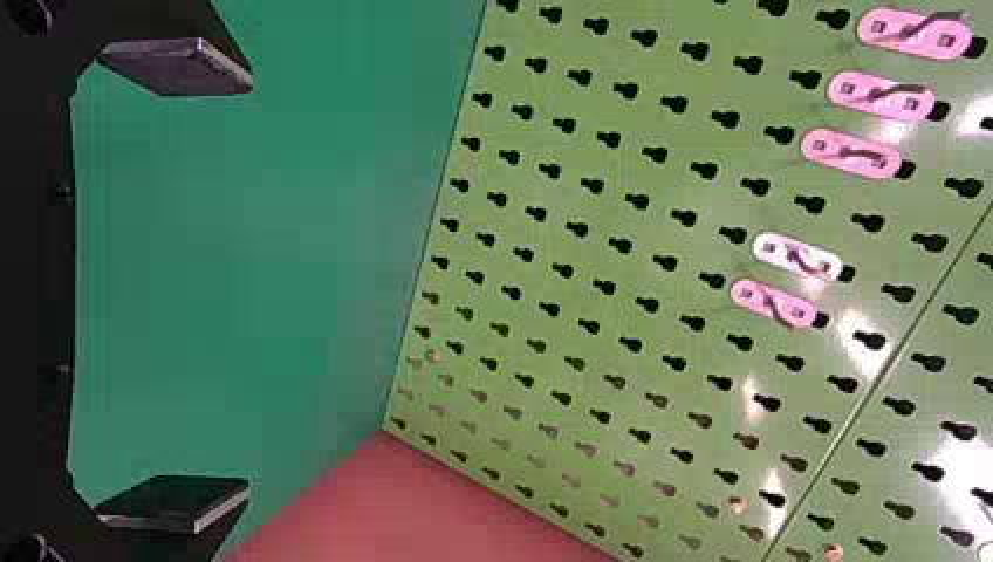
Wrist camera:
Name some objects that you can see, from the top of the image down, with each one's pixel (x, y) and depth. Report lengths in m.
pink pegboard hook: [937, 36]; 0.426 m
pink pegboard hook: [853, 90]; 0.457 m
pink pegboard hook: [820, 146]; 0.476 m
green metal pegboard: [663, 277]; 0.564 m
pink pegboard hook: [790, 312]; 0.519 m
green metal pegboard: [912, 478]; 0.514 m

